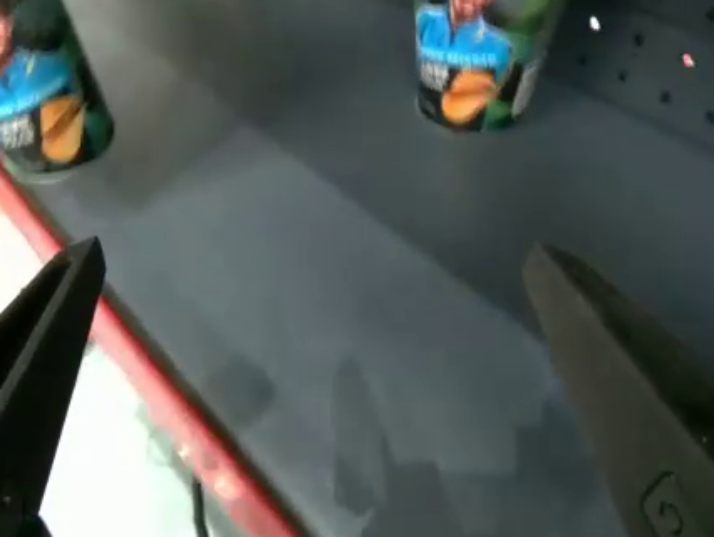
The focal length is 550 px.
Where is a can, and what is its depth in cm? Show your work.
Location: (488, 14)
Edges: (418, 52), (545, 52)
Size in pixels = 545 − 418 = 127 px
Actual size ≈ 6.8 cm
Distance from the camera = focal length × actual size ÷ size in pixels = 550 × 6.8 ÷ 127 = 29.4 cm
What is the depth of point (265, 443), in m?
0.275
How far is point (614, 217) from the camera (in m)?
0.302
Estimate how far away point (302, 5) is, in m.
0.457
